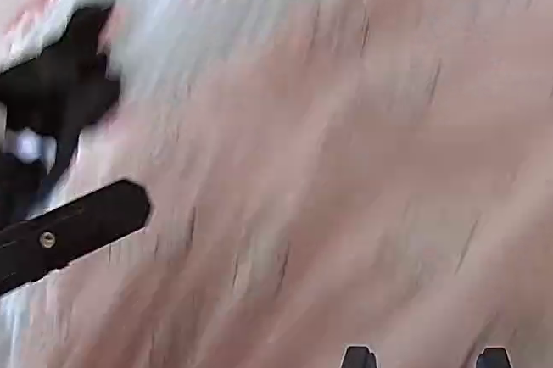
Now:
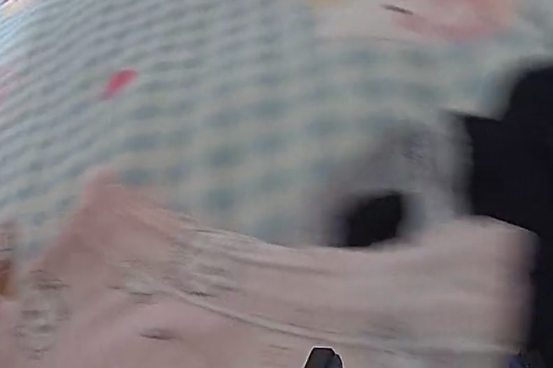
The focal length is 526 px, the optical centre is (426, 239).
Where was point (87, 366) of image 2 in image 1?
[385, 78]
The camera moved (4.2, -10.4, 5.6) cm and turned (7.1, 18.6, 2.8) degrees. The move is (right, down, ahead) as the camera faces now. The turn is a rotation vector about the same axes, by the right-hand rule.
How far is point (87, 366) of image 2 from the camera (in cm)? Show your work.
In image 1: (385, 78)
Lens distortion: too large to triangulate
Estimated depth ~ 19.1 cm
